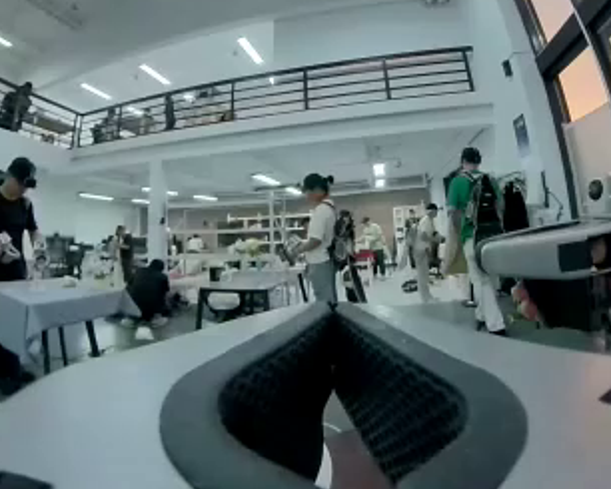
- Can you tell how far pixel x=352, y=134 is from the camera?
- 430.9 centimetres from the camera.
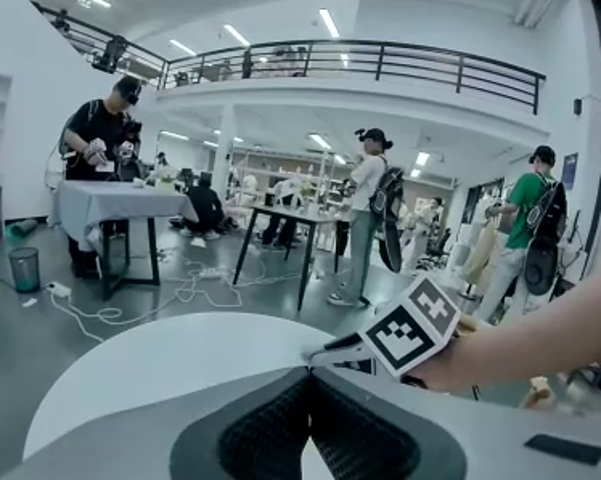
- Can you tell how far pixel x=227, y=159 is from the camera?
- 482.2 centimetres from the camera.
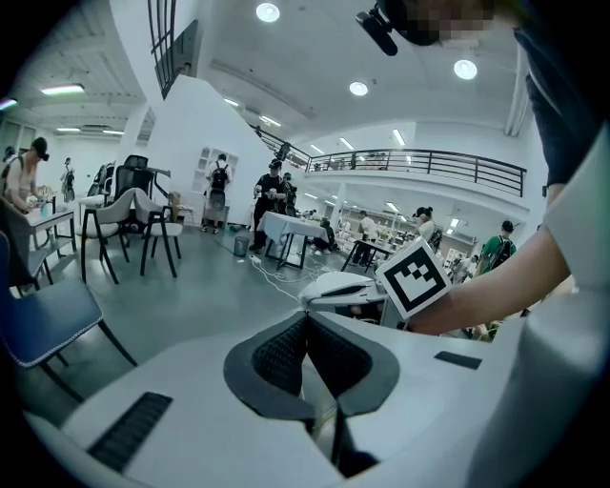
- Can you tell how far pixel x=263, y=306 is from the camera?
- 129.2 centimetres from the camera.
